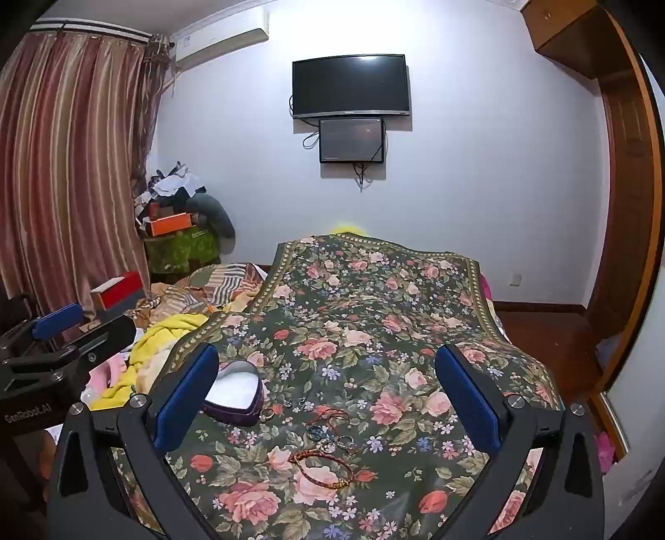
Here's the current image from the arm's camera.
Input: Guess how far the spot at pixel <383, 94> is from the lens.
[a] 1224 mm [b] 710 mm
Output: a
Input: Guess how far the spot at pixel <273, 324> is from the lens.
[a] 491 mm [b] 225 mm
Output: a
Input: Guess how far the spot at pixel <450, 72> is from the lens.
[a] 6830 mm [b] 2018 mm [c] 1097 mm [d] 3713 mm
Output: c
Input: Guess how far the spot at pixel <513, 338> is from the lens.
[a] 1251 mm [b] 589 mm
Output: a
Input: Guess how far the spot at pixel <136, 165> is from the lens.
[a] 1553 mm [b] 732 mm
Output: a
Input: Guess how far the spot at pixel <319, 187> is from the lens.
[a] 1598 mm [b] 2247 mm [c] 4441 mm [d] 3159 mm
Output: a
